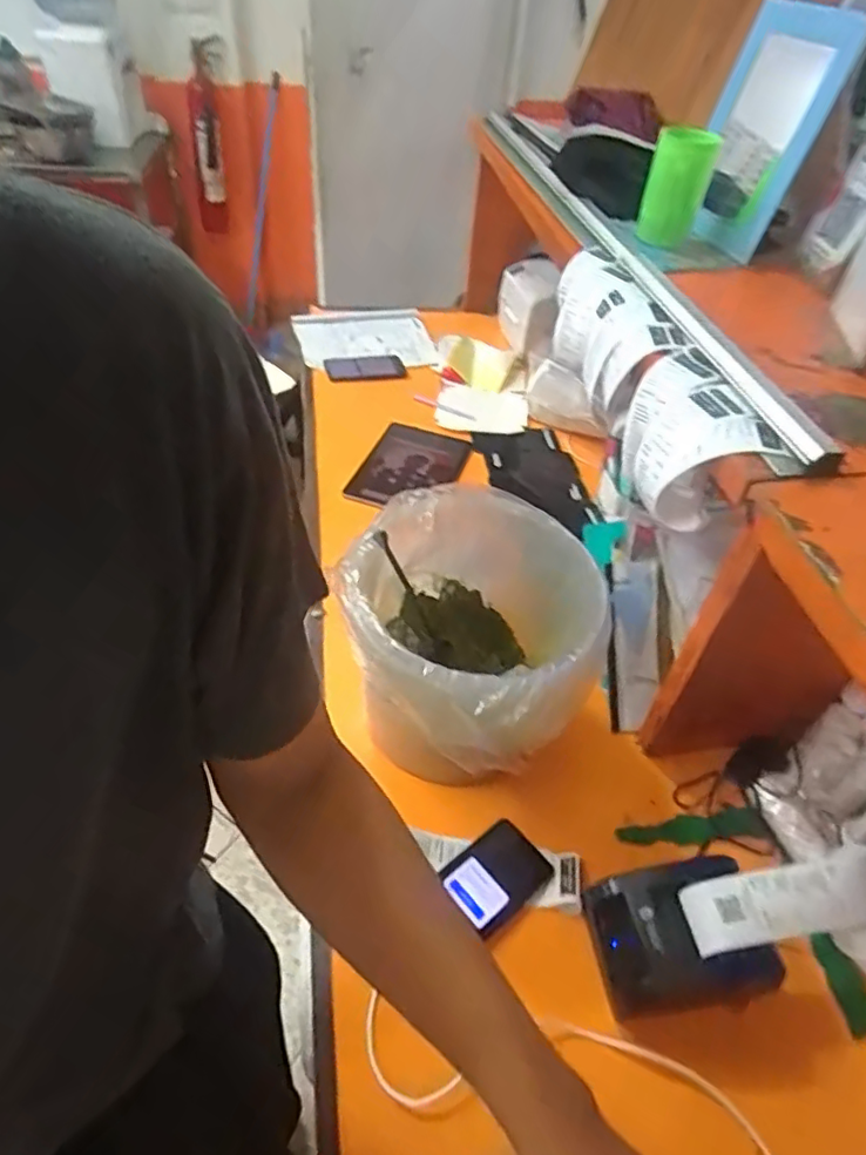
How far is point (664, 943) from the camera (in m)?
0.599
